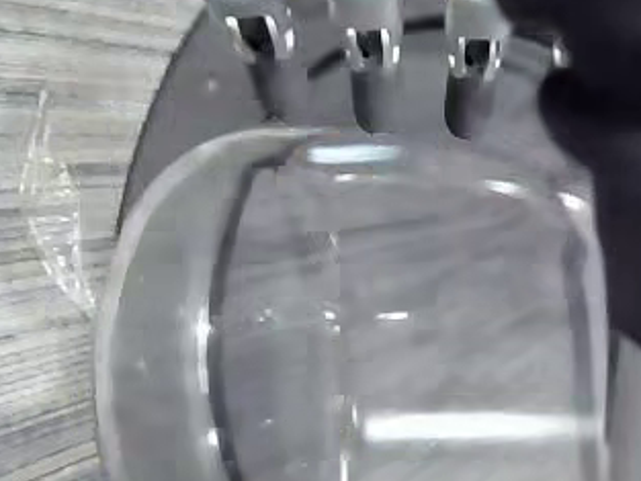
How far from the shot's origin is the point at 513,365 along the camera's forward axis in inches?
9.27

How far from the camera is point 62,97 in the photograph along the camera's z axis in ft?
1.95

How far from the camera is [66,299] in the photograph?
1.954ft

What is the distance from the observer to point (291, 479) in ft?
0.59

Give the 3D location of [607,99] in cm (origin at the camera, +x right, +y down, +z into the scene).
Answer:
(2.7, -1.3, 5.4)

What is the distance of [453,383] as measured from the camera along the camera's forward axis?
241 millimetres

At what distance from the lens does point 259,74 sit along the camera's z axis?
0.17 m

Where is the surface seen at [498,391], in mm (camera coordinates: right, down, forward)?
(70, 60, 235)

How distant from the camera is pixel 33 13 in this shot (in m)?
0.58

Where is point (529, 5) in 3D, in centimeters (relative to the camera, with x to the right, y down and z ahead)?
(2.0, -2.3, 5.8)

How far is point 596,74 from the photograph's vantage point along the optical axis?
0.05 metres

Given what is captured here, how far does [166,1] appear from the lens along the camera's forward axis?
664mm
